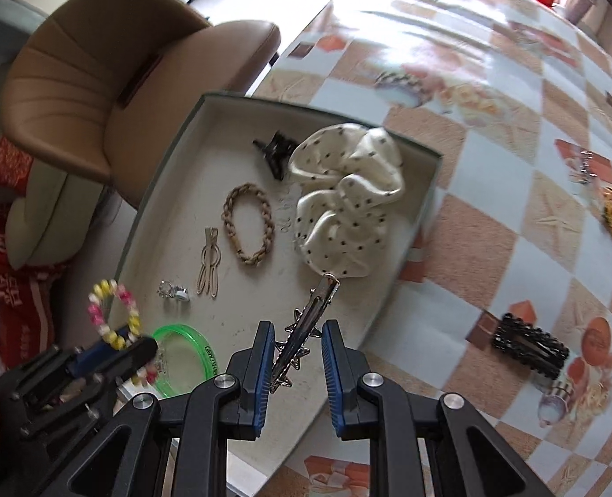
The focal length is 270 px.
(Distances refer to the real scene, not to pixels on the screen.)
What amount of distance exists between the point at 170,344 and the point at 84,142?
605 millimetres

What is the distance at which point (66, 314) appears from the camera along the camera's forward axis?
45.08 inches

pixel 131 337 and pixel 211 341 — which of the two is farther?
pixel 211 341

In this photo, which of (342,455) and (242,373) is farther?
(342,455)

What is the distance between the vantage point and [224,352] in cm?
20.0

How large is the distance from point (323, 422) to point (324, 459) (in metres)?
0.039

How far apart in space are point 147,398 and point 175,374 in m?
0.185

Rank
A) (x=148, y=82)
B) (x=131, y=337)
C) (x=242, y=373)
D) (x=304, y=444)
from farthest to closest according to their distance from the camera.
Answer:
(x=148, y=82) > (x=304, y=444) > (x=131, y=337) > (x=242, y=373)

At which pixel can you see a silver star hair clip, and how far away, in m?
[305, 319], 0.123 m

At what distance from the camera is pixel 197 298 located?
0.700ft

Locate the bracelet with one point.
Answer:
(113, 314)

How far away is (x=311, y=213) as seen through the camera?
17.6 cm

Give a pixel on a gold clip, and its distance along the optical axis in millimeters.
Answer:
(209, 264), 212 millimeters

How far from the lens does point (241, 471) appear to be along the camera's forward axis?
0.172m

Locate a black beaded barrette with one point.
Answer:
(529, 348)

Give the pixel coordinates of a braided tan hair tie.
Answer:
(248, 226)

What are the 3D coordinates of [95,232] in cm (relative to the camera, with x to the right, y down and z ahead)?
(-110.9, -10.0, 111.5)

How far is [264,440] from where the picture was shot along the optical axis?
18.3 centimetres

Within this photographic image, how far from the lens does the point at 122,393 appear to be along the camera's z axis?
0.189 metres

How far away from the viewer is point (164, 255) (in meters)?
0.231

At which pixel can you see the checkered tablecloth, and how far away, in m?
(524, 226), 0.156 m

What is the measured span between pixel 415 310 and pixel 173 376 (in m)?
0.218

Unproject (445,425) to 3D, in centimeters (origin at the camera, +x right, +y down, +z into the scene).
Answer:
(3.7, 4.5, 5.2)
